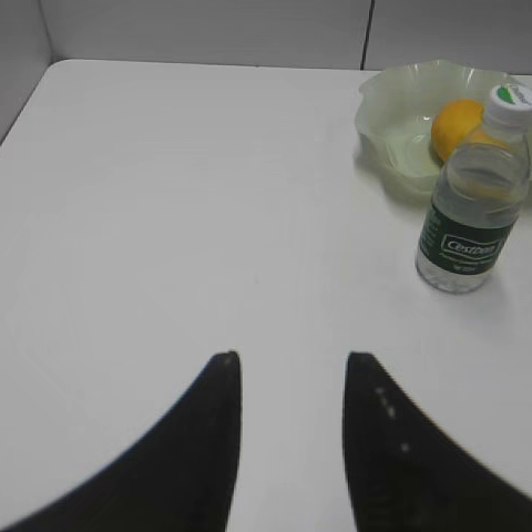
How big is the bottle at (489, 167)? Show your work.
Actual span ≈ 17.1 cm
Endpoints: (441, 289), (522, 85)
Span in the image = √((522 − 441)² + (289 − 85)²) = 219 px
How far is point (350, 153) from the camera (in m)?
0.583
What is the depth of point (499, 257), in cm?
48.4
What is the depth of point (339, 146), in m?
0.591
